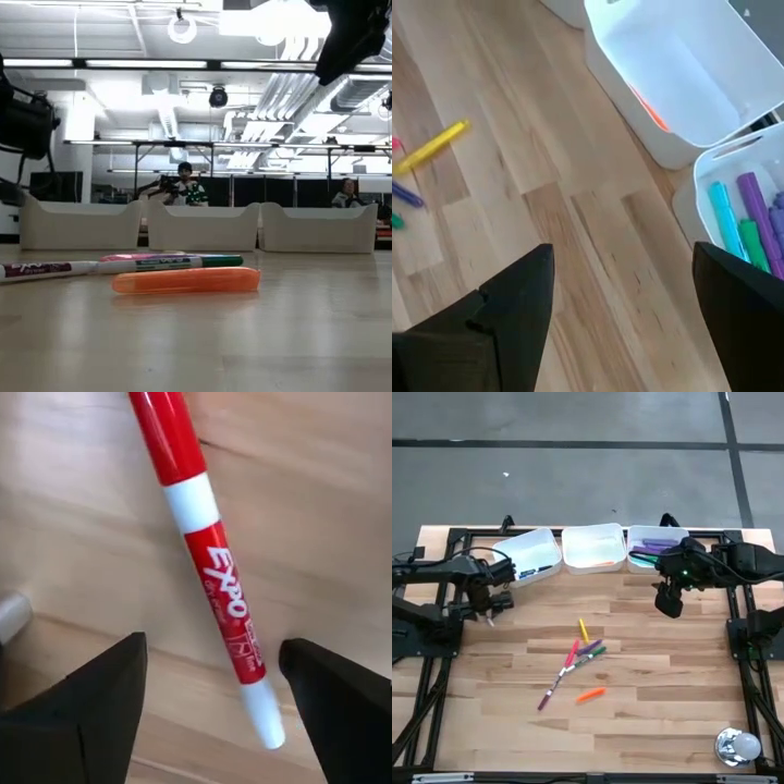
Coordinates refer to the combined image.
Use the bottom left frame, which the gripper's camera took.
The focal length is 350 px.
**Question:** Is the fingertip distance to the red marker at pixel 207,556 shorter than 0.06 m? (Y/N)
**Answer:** Y

